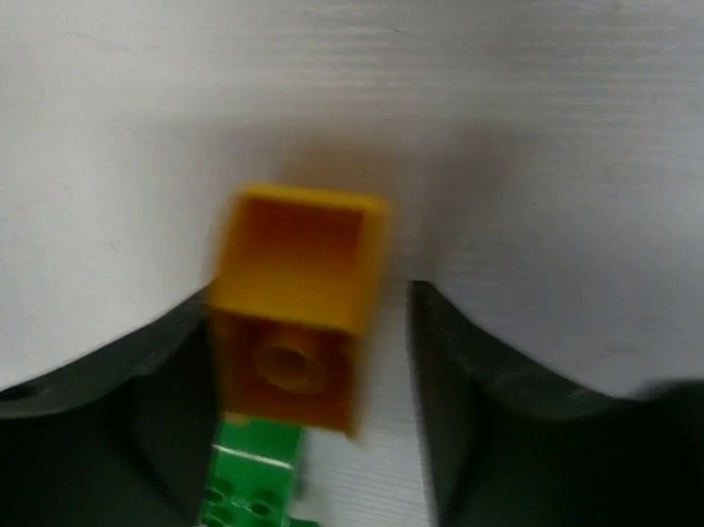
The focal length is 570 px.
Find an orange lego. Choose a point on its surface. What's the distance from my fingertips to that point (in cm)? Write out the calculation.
Where the fingertips would meet: at (320, 292), depth ≈ 14.9 cm
Orange lego: at (304, 251), depth ≈ 12.6 cm
Forward = object depth - fingertip depth = 12.6 - 14.9 = -2.3 cm
Right of the fingertips ≈ -0.3 cm
Down from the fingertips ≈ -1.2 cm
Total distance = √(forward² + right² + down²) = √((-2.3)² + (-0.3)² + (-1.2)²) = 2.6 cm
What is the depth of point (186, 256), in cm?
16.5
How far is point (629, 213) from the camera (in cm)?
13.1
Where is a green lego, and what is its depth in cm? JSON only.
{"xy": [257, 453], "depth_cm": 18.3}
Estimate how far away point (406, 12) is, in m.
0.119
